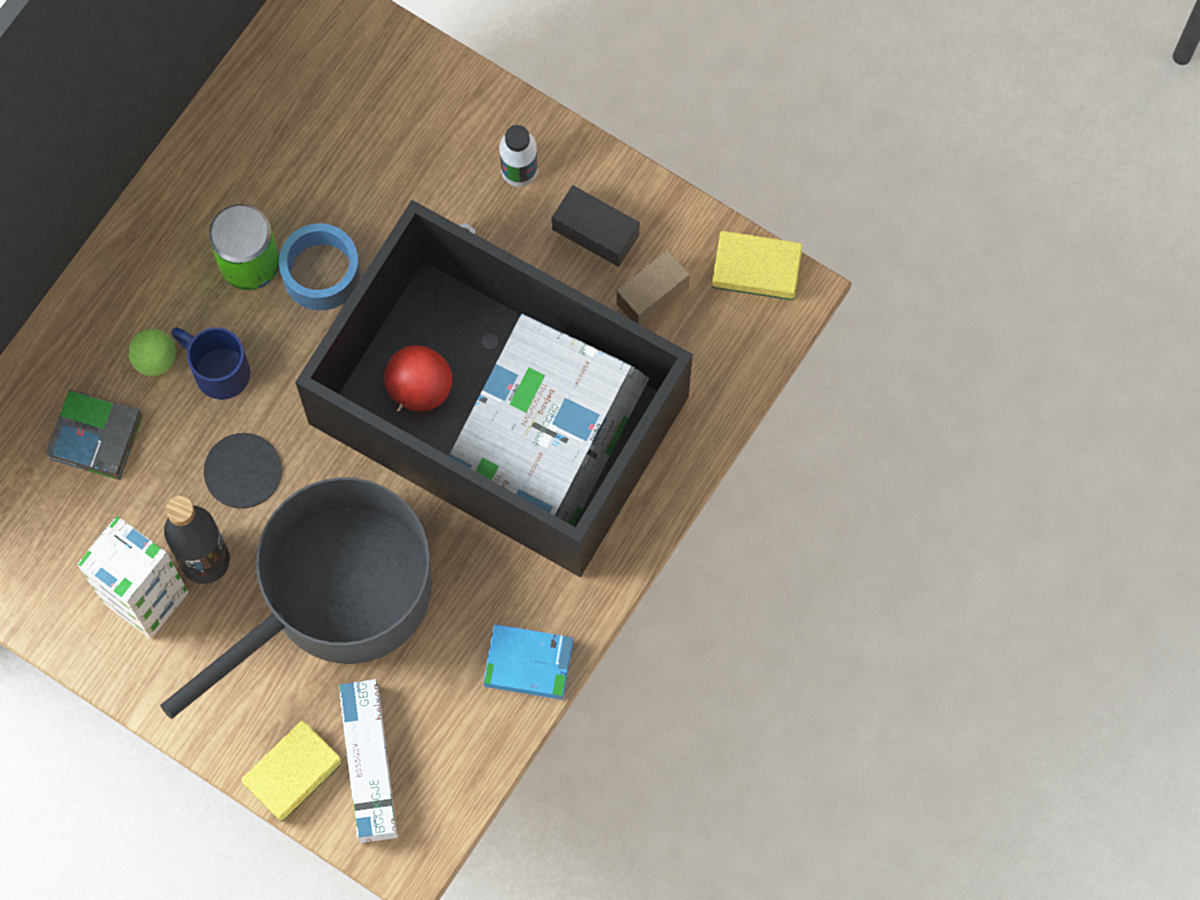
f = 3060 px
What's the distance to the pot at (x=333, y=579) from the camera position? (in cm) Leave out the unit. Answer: 364
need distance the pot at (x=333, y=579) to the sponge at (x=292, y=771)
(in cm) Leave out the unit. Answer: 24
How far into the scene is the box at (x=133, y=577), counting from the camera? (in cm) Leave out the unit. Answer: 345
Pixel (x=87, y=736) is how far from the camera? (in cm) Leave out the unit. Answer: 422
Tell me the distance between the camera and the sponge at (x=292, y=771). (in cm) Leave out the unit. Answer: 355
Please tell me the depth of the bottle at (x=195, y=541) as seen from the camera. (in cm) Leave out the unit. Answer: 349
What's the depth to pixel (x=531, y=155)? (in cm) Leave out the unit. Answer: 371
